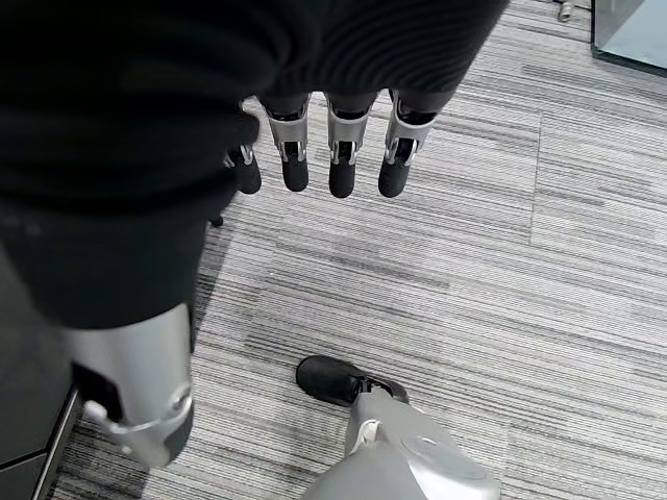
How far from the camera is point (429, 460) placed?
9.99 inches

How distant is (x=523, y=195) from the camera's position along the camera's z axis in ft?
2.031

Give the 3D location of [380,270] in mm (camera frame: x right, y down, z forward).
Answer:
(113, 7, 590)

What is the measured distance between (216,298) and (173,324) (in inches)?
21.34

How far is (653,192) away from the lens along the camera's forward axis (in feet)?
2.007

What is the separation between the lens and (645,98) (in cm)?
66.6

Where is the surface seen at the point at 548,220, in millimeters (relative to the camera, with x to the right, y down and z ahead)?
(421, -85, 604)

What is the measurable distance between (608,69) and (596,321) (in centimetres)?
54.7

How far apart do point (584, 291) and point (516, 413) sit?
0.242 metres

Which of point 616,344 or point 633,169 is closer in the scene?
point 616,344

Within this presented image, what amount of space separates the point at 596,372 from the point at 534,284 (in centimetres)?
16.4

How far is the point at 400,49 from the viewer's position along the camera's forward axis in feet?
0.209

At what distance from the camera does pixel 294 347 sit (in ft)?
1.843

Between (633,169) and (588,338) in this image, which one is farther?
(633,169)

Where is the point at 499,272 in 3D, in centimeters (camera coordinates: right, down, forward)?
(31.9, 1.0, 58.1)

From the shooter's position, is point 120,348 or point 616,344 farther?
point 616,344

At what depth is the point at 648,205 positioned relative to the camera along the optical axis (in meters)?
0.605

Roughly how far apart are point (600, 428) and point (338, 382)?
41.6 centimetres

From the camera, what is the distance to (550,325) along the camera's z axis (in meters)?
0.554

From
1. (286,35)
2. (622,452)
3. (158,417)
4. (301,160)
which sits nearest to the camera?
(286,35)

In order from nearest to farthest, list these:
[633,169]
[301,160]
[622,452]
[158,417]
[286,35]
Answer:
[286,35], [158,417], [301,160], [622,452], [633,169]

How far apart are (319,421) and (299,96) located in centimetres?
52.2

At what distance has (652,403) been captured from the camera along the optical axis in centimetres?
51.8
